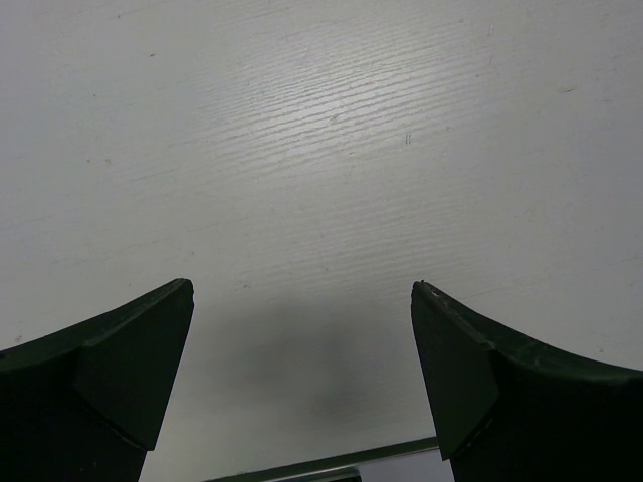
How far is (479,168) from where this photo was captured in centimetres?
25.1

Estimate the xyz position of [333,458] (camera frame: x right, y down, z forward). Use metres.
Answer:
(0.014, 0.152, 0.279)

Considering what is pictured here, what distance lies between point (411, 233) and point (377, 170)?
4.7 cm

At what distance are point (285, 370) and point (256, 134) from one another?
16.0 cm

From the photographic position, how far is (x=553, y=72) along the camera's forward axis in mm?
242

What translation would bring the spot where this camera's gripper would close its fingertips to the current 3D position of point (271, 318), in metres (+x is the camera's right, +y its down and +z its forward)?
(-0.023, 0.034, 0.119)

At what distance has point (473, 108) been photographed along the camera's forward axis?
24.7cm

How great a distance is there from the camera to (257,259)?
264mm

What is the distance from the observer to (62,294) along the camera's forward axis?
0.27m

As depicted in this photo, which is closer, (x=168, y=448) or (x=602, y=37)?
(x=602, y=37)

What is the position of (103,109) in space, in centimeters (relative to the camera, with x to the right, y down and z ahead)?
(-13.8, -8.9, 25.7)

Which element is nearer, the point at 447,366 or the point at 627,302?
the point at 447,366

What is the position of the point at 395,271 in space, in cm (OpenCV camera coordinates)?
(5.4, 1.8, 26.1)

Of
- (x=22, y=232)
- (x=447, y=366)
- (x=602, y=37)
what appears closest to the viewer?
(x=447, y=366)

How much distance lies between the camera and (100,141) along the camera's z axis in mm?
259

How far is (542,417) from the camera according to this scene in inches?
2.48

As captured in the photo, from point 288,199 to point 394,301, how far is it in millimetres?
97

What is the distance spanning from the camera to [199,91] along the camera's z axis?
0.829ft

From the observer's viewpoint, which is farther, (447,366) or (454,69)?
(454,69)

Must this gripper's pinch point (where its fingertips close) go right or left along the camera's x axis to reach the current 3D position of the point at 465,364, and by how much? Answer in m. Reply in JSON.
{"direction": "right", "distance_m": 0.042}

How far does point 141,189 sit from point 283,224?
3.87 inches

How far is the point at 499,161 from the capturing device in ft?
0.82

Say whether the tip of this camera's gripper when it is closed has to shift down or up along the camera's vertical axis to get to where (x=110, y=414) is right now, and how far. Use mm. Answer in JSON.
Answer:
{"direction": "down", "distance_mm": 23}

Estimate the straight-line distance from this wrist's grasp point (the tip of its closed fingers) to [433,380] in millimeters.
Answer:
57

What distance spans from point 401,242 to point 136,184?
18.0 centimetres

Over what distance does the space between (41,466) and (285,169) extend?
0.679 ft

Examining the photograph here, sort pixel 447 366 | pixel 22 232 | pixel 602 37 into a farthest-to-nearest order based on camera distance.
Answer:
pixel 22 232 → pixel 602 37 → pixel 447 366
